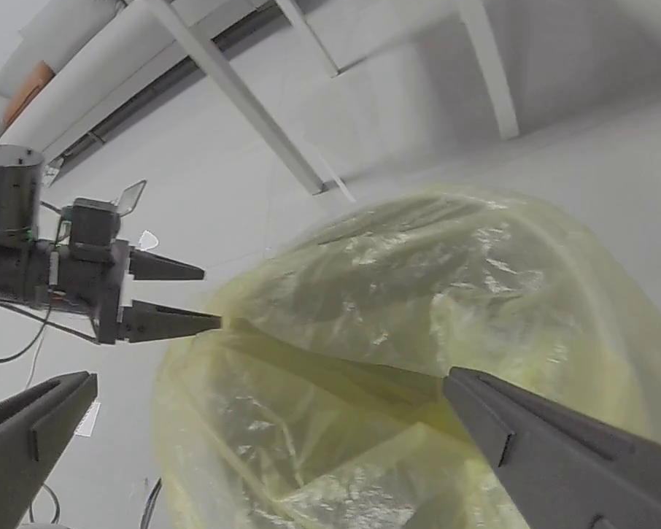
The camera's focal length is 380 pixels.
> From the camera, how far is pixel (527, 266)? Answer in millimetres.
181
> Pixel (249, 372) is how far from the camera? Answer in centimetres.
22.6
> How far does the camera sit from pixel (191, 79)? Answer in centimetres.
147.2
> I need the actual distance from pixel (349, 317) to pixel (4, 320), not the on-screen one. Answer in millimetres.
1604
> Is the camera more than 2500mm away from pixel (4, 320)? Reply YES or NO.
NO
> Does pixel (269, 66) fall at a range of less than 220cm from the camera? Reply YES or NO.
YES
